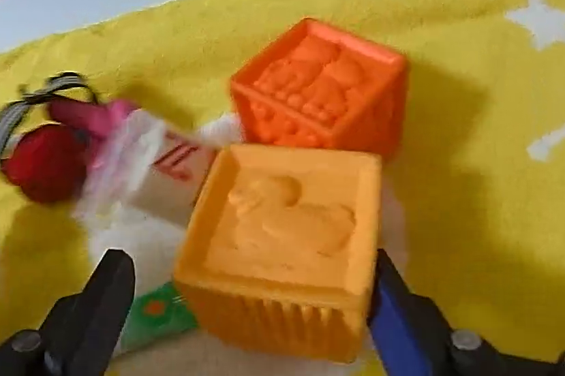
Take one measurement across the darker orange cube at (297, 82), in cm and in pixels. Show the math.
Actual span: about 7.0 cm
Edge pixels: (233, 75), (406, 94)
Span in the image = sqrt((406 - 233)^2 + (94 - 75)^2) = 174 px
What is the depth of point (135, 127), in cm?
17.3
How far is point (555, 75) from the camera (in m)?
0.188
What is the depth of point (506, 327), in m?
0.124
